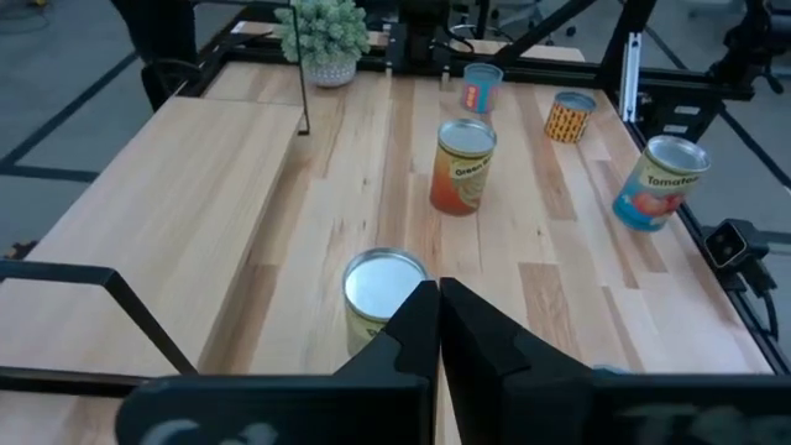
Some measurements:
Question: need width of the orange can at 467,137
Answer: 6.1 cm

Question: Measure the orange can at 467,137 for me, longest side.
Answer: 11.5 cm

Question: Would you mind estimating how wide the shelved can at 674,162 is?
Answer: 6.6 cm

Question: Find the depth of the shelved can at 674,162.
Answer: 44.0 cm

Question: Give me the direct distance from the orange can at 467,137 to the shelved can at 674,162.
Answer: 23.0 cm

